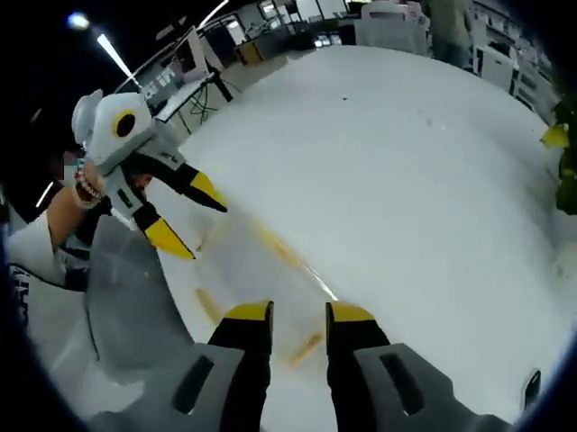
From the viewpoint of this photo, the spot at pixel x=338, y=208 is 0.271 meters away.
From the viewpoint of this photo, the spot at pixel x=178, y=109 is 0.518 meters away.
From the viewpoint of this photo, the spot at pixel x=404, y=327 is 0.171 meters away.
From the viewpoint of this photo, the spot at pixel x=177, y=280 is 0.314 meters away.
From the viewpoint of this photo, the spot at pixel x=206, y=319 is 0.257 meters away.
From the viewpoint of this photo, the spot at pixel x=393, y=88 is 0.376 meters away.
